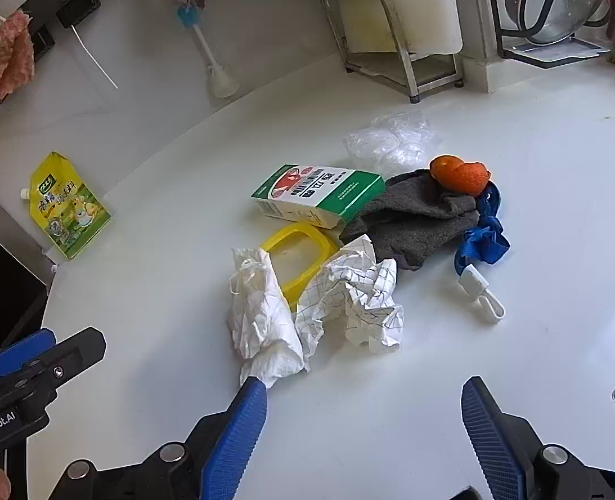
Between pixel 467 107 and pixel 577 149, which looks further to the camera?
pixel 467 107

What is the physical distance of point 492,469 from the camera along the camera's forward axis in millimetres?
69

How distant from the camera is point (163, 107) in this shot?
51.1cm

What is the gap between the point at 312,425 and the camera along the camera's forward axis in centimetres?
18.6

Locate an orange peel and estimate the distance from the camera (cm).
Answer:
[461, 173], 21.7 cm

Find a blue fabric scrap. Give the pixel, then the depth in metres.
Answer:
(486, 244), 0.199 metres

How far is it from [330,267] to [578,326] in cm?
15.4

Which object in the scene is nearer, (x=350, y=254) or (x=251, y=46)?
(x=350, y=254)

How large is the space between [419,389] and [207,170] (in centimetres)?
42.0

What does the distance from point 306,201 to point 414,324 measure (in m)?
0.126

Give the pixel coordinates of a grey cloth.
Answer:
[413, 227]

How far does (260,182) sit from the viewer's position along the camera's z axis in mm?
392

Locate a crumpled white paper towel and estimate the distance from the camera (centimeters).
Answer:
(264, 314), 20.3 centimeters

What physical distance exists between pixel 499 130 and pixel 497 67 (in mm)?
113

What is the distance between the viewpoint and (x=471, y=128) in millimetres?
317

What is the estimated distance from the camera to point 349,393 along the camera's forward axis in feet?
0.626

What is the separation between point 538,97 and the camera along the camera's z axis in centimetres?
32.0

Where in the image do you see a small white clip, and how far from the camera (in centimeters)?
(486, 303), 18.2 centimeters

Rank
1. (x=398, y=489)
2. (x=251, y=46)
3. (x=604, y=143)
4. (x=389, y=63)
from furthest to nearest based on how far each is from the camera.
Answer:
(x=251, y=46), (x=389, y=63), (x=604, y=143), (x=398, y=489)

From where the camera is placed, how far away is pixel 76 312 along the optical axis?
41.1cm

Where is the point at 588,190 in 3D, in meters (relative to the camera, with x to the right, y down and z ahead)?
(0.224, -0.060, 0.212)

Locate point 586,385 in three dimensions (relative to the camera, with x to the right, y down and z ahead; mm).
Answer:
(150, 69, 131)

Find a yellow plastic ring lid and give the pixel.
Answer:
(295, 252)
